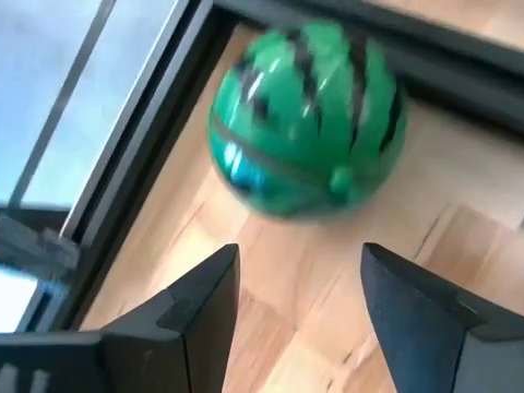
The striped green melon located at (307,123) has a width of six centimetres.
